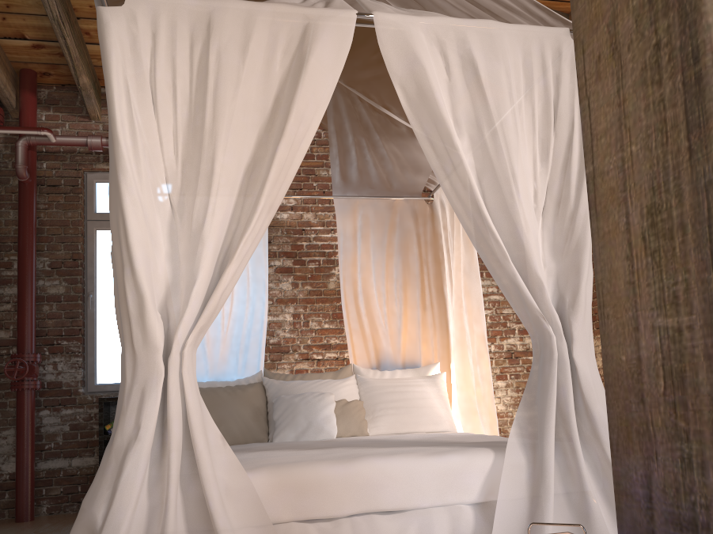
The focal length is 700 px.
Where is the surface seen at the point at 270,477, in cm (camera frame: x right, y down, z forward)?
(-29, 72, 236)

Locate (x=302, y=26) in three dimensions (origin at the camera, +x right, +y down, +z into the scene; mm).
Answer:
(-190, -846, 2550)

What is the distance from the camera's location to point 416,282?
480 cm

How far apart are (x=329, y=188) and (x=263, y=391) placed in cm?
237

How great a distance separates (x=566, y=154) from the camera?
265 centimetres

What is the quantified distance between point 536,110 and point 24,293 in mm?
4157

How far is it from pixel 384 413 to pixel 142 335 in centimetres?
226

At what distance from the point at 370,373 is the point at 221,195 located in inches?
96.3

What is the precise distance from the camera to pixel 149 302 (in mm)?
2226

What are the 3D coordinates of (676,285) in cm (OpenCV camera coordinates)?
(38, 2, 81)

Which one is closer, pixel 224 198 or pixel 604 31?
pixel 604 31

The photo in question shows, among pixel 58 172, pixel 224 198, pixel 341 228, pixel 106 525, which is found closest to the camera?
pixel 106 525

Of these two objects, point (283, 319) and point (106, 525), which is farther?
point (283, 319)

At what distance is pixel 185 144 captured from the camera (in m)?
2.43

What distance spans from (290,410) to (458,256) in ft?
4.50

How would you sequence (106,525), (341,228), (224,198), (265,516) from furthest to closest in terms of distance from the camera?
(341,228) → (224,198) → (265,516) → (106,525)

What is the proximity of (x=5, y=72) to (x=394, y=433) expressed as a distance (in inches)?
154

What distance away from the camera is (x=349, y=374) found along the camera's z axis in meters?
4.54

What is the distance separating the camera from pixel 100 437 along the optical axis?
514cm

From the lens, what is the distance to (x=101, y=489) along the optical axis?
212cm

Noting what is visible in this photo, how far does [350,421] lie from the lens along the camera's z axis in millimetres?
4076

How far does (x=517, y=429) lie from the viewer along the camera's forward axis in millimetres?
2523

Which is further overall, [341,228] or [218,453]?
[341,228]
